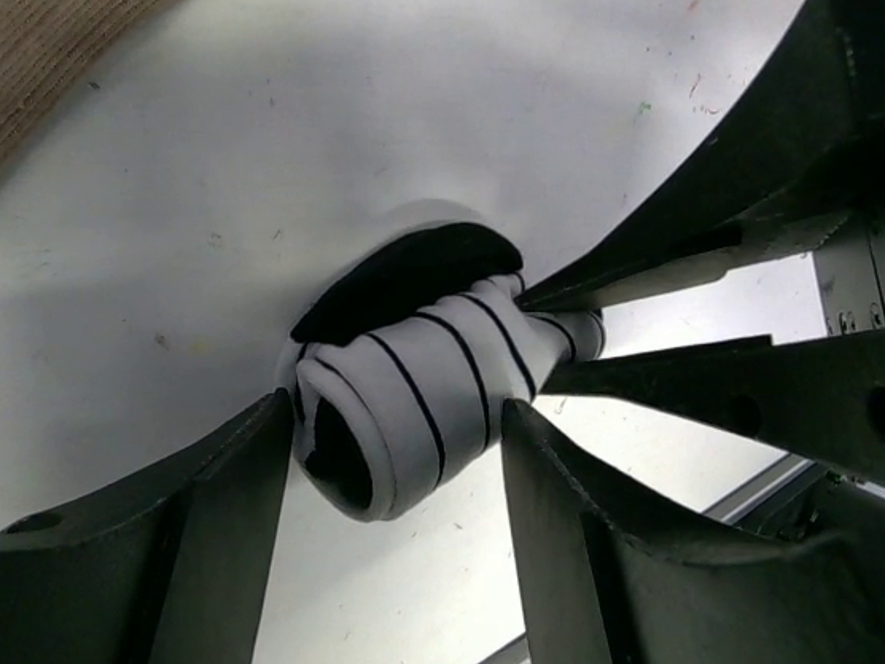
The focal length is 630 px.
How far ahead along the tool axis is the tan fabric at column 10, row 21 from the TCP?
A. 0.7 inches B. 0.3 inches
A

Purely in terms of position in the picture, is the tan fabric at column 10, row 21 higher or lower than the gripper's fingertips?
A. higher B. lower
A

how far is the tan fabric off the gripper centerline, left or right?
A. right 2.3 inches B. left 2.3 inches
B

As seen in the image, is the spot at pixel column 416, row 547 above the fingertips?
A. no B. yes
A

